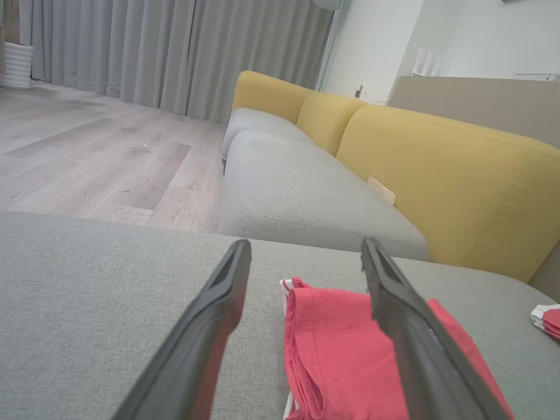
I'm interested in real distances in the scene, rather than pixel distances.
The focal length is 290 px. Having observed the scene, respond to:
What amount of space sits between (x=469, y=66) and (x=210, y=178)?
5.395 feet

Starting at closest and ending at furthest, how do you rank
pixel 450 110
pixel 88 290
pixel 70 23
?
pixel 88 290 → pixel 450 110 → pixel 70 23

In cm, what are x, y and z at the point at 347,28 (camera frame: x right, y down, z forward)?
(67.8, -183.2, 286.4)

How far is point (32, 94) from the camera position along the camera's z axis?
2.579 metres

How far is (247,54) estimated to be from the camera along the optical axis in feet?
11.141

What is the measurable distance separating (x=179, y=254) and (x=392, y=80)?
191.7cm

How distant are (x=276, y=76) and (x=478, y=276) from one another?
3490mm

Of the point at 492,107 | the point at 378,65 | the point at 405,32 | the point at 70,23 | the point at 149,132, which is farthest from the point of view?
the point at 70,23

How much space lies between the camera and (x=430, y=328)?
0.210 ft

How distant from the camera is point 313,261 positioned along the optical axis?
43.8cm

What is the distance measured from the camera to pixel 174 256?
0.366 metres

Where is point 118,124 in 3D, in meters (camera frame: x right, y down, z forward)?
(-1.283, -0.682, 2.386)

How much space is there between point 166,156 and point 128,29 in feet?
7.015

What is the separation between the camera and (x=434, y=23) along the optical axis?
1.693 m

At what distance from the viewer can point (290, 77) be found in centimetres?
356.0

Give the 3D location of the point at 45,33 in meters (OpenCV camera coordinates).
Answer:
(-2.406, -1.817, 3.055)

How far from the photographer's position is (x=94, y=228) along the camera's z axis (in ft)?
1.302

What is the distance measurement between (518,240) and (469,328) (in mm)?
521

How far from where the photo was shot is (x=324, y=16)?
3351mm

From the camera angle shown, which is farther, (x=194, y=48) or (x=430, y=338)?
(x=194, y=48)

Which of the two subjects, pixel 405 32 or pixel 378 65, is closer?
pixel 405 32

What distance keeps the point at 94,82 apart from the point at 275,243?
3771mm

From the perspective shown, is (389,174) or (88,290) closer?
(88,290)
